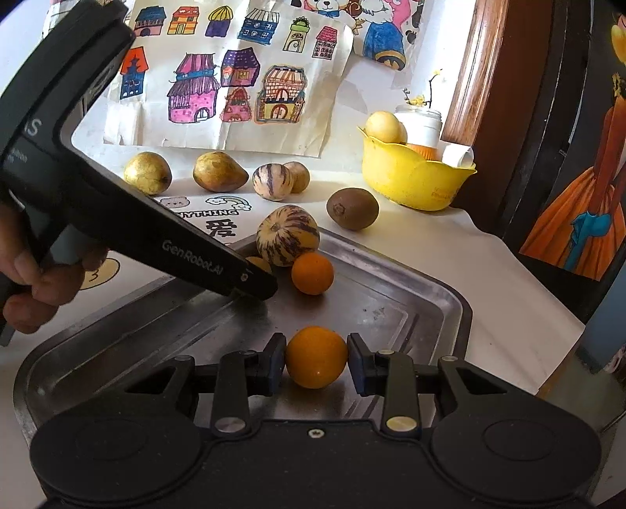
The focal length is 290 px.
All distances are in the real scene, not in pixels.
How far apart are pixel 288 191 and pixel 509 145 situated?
1.677 ft

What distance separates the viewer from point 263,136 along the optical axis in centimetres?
43.0

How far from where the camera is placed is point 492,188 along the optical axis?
1.829 ft

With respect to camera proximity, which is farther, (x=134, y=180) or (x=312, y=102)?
(x=312, y=102)

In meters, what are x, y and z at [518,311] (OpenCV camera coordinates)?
(0.233, 0.047, 0.276)

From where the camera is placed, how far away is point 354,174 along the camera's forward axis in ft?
1.741

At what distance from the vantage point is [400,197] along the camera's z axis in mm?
428

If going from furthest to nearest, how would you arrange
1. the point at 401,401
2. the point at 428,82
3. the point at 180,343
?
the point at 428,82 → the point at 180,343 → the point at 401,401

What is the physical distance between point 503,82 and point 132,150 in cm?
66.0

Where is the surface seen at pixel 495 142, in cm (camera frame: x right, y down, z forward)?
(36.8, -26.1, 47.4)

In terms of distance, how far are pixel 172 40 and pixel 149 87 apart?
0.252 feet

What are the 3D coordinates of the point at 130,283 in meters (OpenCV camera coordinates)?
(-0.143, 0.010, 0.194)

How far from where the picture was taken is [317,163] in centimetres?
50.8

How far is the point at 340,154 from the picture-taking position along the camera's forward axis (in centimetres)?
51.7

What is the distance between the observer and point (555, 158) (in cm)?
50.7

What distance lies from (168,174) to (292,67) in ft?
0.844

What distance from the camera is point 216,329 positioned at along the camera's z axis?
180 mm

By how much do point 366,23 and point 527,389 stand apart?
56.2cm

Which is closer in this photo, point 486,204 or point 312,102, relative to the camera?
point 312,102

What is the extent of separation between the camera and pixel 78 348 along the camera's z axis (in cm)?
12.6

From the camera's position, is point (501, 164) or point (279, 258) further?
point (501, 164)

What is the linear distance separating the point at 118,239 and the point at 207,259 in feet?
0.126

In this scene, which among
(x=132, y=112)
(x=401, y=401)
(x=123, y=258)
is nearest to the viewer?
(x=401, y=401)
